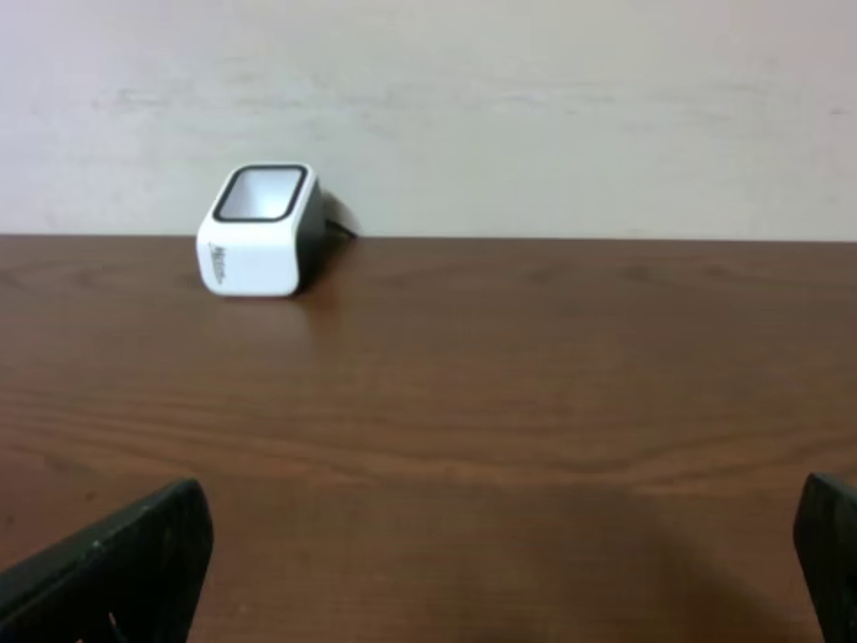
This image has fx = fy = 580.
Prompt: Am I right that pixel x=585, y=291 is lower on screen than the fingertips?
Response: No.

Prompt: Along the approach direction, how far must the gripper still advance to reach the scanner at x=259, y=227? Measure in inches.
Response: Ignoring sideways offset, the scanner at x=259, y=227 is ahead of the fingertips along the tool axis by 15.2 inches.

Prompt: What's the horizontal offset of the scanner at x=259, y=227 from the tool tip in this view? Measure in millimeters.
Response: To line the gripper up with the scanner at x=259, y=227, it needs to move 196 millimeters to the left.

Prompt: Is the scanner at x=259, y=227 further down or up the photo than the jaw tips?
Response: In the photo, the scanner at x=259, y=227 appears further up.

